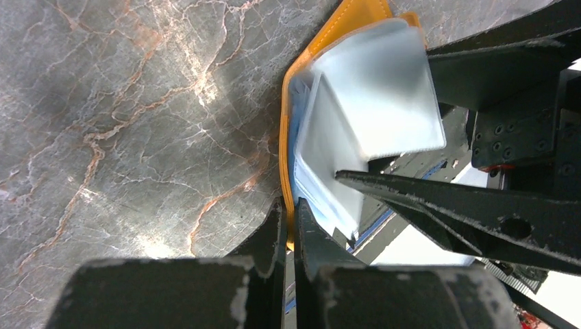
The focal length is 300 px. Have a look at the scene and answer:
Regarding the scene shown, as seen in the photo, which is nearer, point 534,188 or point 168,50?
point 168,50

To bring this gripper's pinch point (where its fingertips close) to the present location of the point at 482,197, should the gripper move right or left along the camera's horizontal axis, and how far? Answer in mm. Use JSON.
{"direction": "right", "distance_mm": 76}

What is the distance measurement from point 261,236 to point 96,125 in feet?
0.27

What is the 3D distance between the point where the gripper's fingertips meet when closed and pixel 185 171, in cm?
5.5

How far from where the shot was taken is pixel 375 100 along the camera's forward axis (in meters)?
0.17

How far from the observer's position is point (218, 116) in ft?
0.48

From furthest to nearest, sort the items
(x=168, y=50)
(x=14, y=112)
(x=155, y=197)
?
(x=155, y=197) > (x=168, y=50) > (x=14, y=112)

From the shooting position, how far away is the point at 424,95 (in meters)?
0.16

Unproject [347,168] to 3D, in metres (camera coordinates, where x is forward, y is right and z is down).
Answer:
(0.185, 0.032, 0.001)

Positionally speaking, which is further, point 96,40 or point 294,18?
point 294,18

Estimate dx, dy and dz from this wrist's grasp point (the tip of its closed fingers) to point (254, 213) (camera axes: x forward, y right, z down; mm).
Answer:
(41, -24, 12)

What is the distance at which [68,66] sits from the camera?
0.10 metres

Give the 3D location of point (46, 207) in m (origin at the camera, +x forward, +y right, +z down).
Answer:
(0.117, -0.099, 0.017)

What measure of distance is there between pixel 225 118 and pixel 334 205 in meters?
0.07

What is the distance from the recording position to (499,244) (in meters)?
0.14

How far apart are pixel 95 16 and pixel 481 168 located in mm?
196

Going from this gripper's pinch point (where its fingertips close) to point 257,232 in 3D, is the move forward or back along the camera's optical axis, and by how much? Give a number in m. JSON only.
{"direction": "back", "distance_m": 0.056}

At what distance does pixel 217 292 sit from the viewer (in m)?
0.03

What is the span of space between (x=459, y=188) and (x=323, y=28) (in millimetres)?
106

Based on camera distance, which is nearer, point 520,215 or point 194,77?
point 520,215

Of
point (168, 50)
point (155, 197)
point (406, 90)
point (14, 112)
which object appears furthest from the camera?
point (406, 90)

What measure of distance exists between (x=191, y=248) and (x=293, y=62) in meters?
0.12

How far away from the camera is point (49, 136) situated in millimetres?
109

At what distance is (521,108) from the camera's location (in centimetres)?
15.0

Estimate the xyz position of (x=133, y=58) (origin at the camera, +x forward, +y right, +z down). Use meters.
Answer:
(0.115, -0.063, -0.042)

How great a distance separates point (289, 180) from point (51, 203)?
97 millimetres

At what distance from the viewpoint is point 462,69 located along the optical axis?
14.6cm
